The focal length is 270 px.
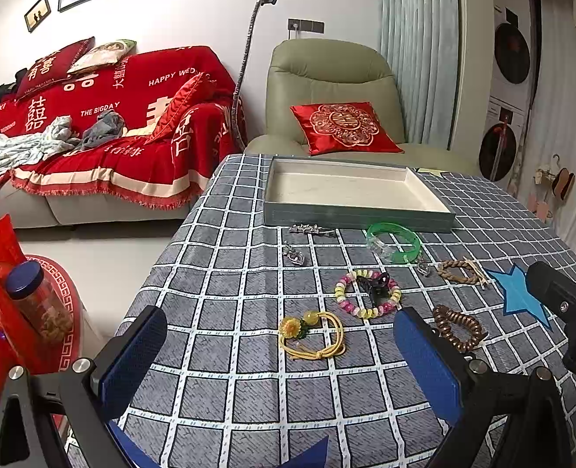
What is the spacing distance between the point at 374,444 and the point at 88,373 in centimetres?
17.6

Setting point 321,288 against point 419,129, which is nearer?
point 321,288

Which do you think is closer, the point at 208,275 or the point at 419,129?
the point at 208,275

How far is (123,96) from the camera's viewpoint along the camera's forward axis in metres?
1.282

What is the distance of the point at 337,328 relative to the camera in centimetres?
21.6

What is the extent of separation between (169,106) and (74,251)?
90.6cm

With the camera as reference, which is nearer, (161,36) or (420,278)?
(420,278)

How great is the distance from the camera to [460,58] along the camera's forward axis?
0.985m

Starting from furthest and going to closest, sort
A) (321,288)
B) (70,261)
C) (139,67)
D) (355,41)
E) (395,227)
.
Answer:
(355,41) → (139,67) → (70,261) → (395,227) → (321,288)

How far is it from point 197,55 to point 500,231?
5.593 feet

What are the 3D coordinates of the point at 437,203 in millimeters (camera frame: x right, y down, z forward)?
(256, -51, 411)

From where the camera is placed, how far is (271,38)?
4.903 ft

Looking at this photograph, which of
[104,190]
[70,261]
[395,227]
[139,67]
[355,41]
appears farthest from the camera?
[355,41]

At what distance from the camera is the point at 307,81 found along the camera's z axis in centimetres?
127.1

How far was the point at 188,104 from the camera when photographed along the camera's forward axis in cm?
100.6

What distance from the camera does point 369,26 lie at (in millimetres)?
1490

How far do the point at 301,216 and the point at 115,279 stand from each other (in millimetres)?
1029

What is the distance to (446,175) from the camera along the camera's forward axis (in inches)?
24.51

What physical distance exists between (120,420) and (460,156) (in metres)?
1.302

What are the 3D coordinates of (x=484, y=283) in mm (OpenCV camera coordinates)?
(249, 63, 272)

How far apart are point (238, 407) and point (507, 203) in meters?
0.704

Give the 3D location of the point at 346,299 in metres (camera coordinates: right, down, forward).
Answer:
(0.056, 0.063, 0.250)

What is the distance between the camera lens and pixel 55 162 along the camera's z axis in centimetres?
94.6
